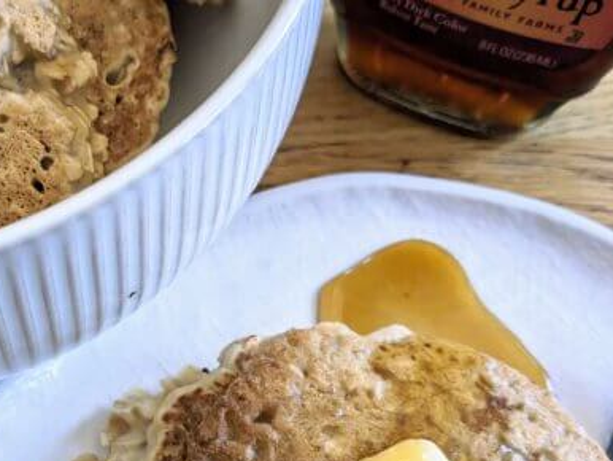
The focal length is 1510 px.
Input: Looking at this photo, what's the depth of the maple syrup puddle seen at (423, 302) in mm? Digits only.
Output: 294
